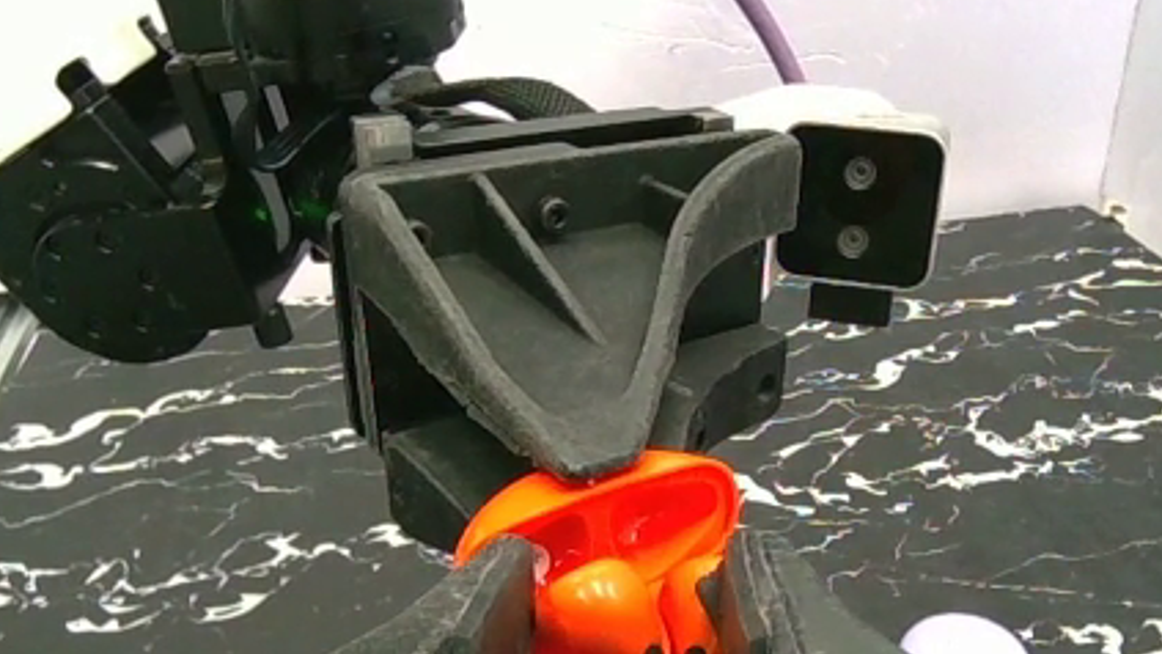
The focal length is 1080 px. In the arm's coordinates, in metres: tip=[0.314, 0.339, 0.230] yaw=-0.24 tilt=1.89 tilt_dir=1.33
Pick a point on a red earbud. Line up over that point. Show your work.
Red earbud: at (600, 597)
Going straight down, the gripper lands at: (627, 554)
Error right in the picture ≈ -0.003 m
Error up in the picture ≈ -0.008 m
Picture right, in the arm's axes = (cos(yaw), sin(yaw)) = (cos(-0.24), sin(-0.24)) = (0.971, -0.238)
Picture up, in the arm's axes = (-sin(yaw), cos(yaw)) = (0.238, 0.971)
Move = error right × picture right + error up × picture up = -0.003 × (0.971, -0.238) + (-0.008) × (0.238, 0.971) = (-0.005, -0.007) m
New position = tip + move = (0.314, 0.339) + (-0.005, -0.007) = (0.309, 0.332) m
Distance to move = √((-0.005)² + (-0.007)²) = 0.009 m
Lined up before moving (within 0.02 m)? 0.009 < 0.02, so yes
